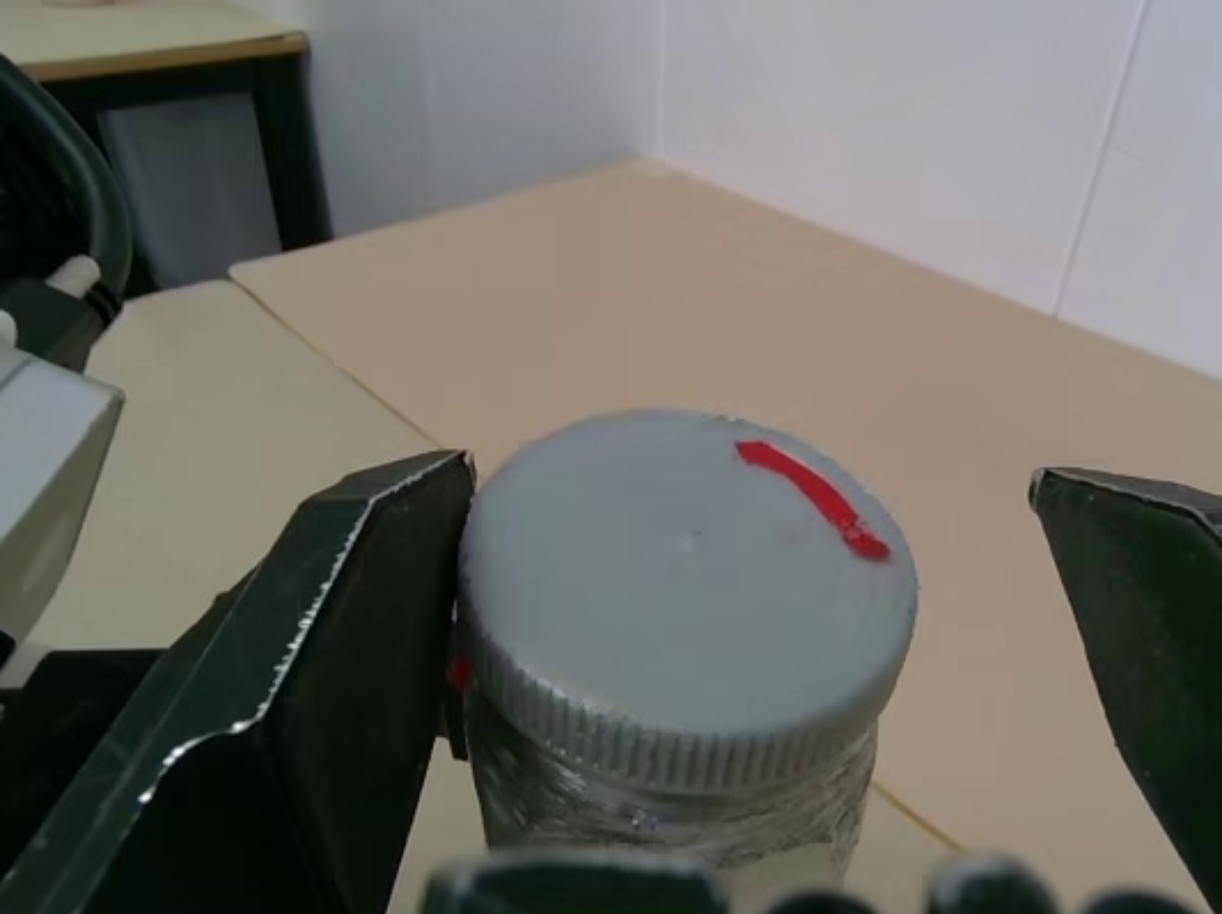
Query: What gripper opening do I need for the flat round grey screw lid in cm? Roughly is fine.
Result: 4 cm
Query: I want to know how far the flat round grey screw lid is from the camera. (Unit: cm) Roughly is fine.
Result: It's roughly 8 cm from the lens.
